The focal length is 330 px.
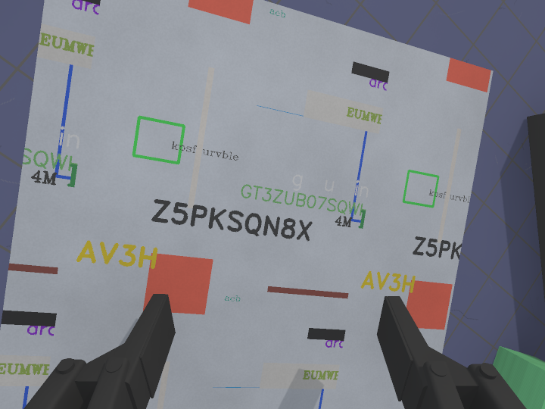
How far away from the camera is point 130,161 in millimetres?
137

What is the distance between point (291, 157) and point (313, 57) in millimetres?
47

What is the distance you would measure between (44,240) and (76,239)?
0.012 metres

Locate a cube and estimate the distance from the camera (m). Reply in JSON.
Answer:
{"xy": [522, 376], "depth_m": 0.175}

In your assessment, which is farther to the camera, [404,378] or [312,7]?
[312,7]

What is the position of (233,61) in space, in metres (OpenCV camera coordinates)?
(-0.017, -0.062, 0.144)

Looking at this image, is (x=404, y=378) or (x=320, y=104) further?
(x=320, y=104)

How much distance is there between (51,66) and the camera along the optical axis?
128 millimetres

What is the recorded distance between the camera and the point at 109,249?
0.138 m

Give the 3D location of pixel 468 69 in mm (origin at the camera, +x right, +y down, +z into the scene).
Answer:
(103, -71, 173)

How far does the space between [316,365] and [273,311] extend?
0.037 m

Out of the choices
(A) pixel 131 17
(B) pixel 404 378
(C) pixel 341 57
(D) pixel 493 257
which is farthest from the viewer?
(D) pixel 493 257

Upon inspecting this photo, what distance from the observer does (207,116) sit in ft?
0.470

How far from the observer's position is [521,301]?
0.193m

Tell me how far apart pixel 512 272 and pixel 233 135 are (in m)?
0.176

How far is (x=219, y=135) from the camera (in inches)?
5.71

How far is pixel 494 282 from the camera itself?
187 millimetres

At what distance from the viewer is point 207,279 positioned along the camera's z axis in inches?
5.84
